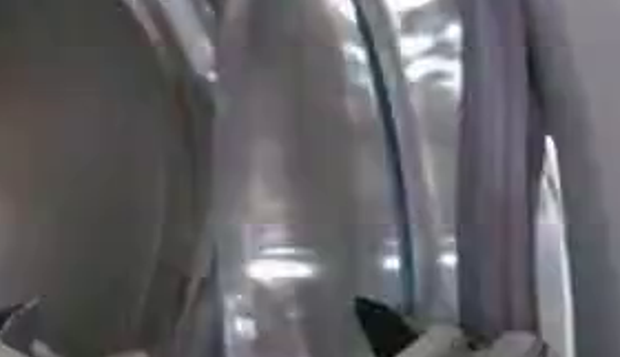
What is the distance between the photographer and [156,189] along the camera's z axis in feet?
1.94

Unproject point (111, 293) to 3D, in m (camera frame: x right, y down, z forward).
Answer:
(-0.162, 0.095, 0.585)

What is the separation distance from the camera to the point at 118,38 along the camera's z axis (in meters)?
0.52

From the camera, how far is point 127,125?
1.834 ft

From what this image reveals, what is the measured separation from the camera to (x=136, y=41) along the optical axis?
53.2cm

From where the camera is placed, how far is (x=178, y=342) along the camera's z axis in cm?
59.3

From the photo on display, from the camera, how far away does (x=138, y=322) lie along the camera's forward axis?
0.60 metres

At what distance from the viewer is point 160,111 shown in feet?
1.88

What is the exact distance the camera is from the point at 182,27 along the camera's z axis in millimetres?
553

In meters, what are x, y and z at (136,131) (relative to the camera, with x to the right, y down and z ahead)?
(-0.138, -0.037, 0.566)

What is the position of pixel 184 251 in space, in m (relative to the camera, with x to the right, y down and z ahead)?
(-0.104, 0.060, 0.600)

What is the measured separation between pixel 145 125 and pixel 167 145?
0.03 metres

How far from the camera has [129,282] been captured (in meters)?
0.59
